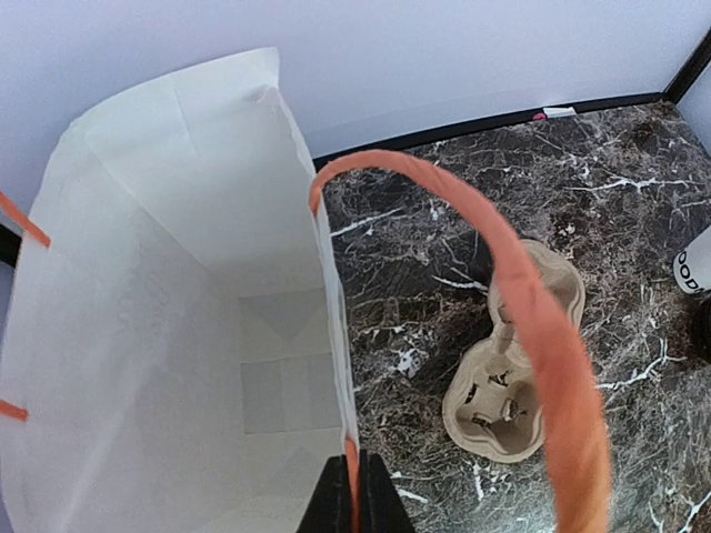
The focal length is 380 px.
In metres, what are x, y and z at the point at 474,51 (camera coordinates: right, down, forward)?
(0.150, -0.253, 0.379)

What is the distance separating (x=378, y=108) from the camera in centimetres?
42.6

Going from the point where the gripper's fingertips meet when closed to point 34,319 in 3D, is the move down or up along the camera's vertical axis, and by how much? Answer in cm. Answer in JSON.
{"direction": "up", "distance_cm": 2.9}

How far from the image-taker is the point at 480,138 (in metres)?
0.468

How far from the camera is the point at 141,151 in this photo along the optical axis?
0.664 ft

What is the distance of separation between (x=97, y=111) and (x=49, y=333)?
0.413 ft

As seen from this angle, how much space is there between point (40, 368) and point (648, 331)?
1.864ft

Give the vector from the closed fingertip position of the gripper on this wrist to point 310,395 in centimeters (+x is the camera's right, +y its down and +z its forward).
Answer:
(-3.7, 6.8, 25.8)

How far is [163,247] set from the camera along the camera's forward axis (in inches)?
10.49

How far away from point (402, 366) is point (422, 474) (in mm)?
110

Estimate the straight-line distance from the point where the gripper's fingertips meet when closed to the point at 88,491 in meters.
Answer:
0.164

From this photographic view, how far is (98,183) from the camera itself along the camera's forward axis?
0.649 ft

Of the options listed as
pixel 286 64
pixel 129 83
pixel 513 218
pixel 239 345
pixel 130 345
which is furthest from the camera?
pixel 513 218

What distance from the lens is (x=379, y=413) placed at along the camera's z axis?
1.145 ft

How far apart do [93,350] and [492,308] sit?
1.060ft

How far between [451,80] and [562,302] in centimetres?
28.8

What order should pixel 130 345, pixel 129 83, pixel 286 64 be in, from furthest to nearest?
1. pixel 286 64
2. pixel 129 83
3. pixel 130 345

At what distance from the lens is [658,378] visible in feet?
1.120

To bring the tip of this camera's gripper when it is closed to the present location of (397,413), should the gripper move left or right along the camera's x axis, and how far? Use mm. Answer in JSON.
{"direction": "right", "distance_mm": 47}

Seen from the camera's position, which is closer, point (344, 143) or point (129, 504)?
point (129, 504)

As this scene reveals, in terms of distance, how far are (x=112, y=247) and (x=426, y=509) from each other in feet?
1.140

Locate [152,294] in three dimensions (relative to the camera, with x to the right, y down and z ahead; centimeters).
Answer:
(-13.8, 1.9, 24.7)

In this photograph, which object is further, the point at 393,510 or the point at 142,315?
the point at 142,315

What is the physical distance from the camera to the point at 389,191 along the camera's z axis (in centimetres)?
43.8

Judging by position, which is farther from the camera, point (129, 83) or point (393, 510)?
point (129, 83)

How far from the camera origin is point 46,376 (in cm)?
14.3

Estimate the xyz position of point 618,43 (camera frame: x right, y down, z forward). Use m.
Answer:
(0.412, -0.340, 0.404)
